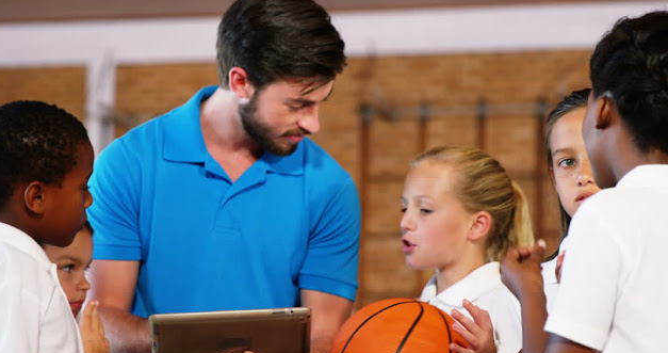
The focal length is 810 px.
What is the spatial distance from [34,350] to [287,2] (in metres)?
1.26

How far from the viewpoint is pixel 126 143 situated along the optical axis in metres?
2.39

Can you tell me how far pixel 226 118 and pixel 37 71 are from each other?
5.09 metres

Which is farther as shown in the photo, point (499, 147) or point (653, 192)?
point (499, 147)

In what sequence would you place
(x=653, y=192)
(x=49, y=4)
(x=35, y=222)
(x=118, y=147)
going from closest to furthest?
1. (x=653, y=192)
2. (x=35, y=222)
3. (x=118, y=147)
4. (x=49, y=4)

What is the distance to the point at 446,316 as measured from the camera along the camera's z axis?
198 cm

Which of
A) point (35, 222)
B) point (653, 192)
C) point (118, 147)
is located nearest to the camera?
point (653, 192)

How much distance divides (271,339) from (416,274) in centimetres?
462

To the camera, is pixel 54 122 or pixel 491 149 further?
pixel 491 149

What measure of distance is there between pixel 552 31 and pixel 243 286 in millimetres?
4551

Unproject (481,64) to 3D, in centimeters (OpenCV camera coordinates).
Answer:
(117, -89, 646)

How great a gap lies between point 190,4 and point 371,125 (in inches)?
67.0

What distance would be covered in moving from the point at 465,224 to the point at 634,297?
1197 millimetres

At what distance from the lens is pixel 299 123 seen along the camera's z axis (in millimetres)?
2331

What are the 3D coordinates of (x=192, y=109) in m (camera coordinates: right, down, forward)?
(-0.44, -0.21, 2.50)

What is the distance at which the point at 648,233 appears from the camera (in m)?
1.24

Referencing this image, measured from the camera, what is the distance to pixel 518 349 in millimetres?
2018

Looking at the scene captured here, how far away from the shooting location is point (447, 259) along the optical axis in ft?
7.85

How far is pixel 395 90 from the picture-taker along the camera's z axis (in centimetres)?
659

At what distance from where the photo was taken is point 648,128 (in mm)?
1313

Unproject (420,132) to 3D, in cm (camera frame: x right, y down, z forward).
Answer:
(68, -35, 642)

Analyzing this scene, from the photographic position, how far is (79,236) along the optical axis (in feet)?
7.32

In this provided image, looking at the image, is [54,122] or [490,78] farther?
[490,78]
